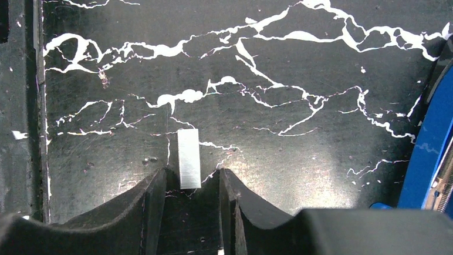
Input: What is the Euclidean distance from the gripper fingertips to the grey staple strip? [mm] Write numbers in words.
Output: Eleven millimetres
